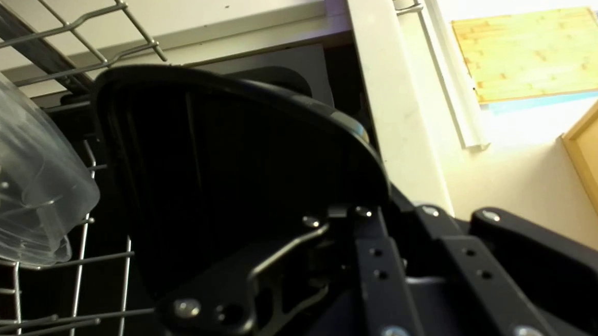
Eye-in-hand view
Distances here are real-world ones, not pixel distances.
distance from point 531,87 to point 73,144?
42.4 inches
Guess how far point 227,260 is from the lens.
4.1 inches
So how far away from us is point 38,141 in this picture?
10.1 inches
